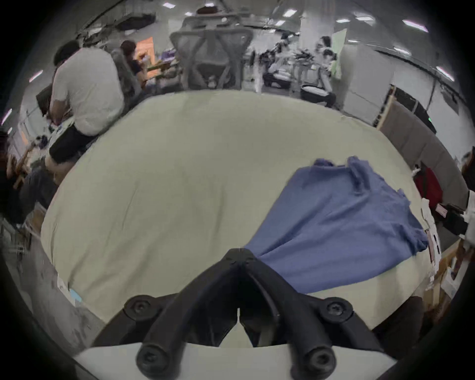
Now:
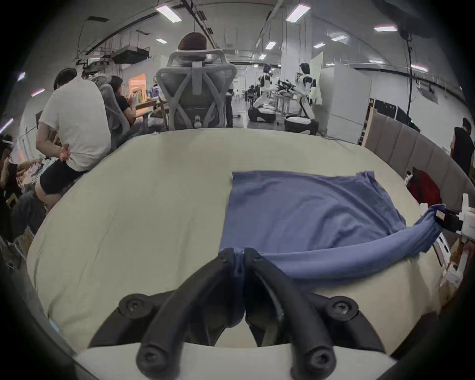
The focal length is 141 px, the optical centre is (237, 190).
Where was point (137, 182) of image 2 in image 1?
[162, 139]
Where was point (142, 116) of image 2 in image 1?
[154, 77]
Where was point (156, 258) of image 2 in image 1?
[193, 204]
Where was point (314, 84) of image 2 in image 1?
[334, 58]
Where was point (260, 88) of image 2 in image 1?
[277, 54]
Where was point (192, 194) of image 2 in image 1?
[221, 149]
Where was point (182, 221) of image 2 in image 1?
[215, 171]
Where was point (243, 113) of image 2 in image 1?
[257, 77]
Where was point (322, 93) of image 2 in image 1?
[343, 69]
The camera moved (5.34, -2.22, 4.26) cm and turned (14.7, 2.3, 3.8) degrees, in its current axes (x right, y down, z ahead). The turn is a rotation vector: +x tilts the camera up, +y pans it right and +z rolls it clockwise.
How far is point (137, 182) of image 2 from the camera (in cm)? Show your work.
Match in image 1: (162, 139)
Lens distortion: too large to triangulate
Depth ~ 40.1 cm
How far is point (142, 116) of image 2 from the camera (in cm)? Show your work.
Match in image 1: (154, 77)
Lens distortion: too large to triangulate
Depth ~ 105.8 cm
